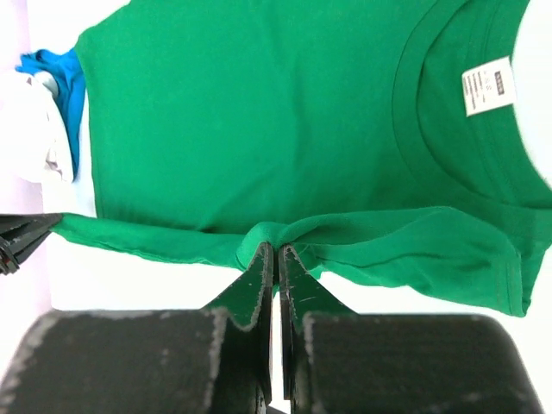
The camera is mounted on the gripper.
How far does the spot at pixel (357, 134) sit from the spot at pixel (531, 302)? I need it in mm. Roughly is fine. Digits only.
182

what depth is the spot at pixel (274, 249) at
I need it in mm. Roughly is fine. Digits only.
131

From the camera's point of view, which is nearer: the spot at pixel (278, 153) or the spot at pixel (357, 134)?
spot at pixel (357, 134)

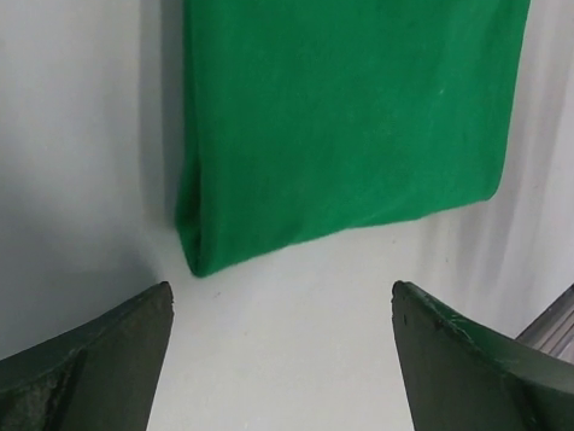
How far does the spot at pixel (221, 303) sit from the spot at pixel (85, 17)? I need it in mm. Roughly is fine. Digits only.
101

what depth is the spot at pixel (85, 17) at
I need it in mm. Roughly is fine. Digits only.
117

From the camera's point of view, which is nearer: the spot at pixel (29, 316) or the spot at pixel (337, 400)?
spot at pixel (29, 316)

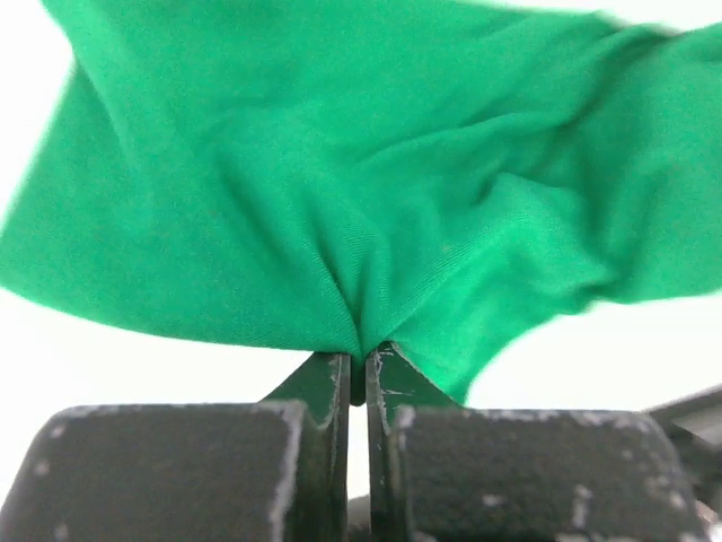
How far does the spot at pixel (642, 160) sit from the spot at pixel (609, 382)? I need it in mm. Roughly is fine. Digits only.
163

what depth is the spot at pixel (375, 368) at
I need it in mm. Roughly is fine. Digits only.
97

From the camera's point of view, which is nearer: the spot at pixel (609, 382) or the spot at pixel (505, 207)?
spot at pixel (505, 207)

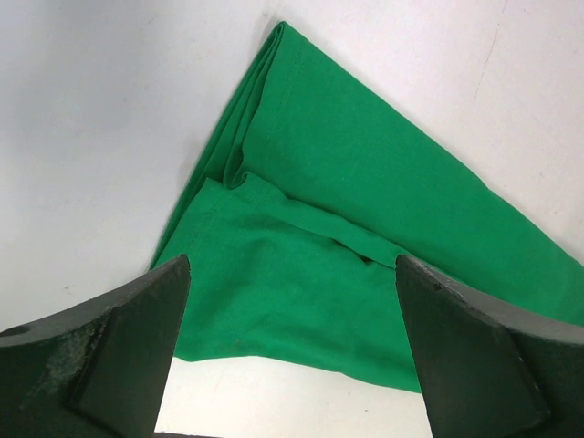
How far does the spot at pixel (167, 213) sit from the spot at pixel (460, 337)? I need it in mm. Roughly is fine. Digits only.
185

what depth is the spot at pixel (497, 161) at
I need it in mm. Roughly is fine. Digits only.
336

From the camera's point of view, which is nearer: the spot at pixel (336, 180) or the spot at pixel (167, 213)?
spot at pixel (167, 213)

